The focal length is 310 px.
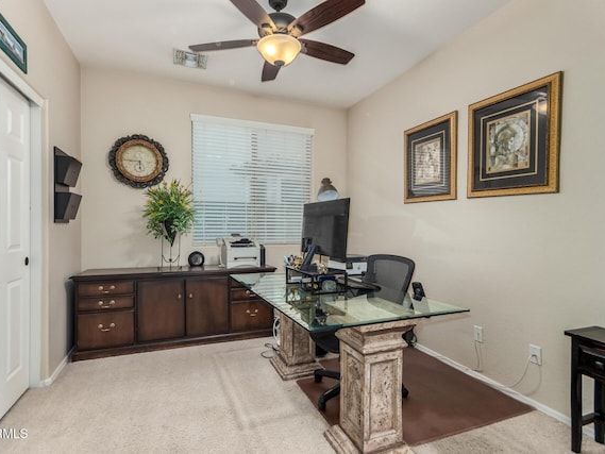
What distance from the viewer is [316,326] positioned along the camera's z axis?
1424mm

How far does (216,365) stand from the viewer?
2.78 m

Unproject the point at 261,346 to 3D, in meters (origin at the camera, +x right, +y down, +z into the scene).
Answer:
(-0.43, 1.24, 3.25)

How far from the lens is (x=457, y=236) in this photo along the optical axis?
2.83 meters

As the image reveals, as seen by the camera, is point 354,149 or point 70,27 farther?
point 354,149

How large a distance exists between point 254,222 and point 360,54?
2.23 metres

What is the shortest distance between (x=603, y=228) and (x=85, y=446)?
322 centimetres

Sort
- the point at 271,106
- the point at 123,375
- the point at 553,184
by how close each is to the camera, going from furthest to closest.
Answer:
the point at 271,106 > the point at 123,375 > the point at 553,184

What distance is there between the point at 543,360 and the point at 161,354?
313cm

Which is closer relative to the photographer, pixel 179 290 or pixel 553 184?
pixel 553 184

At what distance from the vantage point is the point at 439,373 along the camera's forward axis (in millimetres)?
2712

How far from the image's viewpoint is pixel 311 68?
330 cm

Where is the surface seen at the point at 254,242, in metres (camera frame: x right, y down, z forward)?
(-0.57, 0.19, 3.66)

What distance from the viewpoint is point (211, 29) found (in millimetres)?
2618

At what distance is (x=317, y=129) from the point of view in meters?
4.39

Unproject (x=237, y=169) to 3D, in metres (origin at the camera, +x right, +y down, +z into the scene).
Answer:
(-0.82, -0.73, 3.94)

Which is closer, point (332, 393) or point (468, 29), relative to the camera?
point (332, 393)

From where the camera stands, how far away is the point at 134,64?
3.22 m

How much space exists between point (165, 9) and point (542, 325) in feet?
11.7

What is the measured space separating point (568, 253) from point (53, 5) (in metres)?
4.06

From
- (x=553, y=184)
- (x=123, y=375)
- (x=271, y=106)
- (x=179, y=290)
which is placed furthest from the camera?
(x=271, y=106)

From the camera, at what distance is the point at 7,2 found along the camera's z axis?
1.82 m

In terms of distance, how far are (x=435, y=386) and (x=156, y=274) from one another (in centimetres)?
266
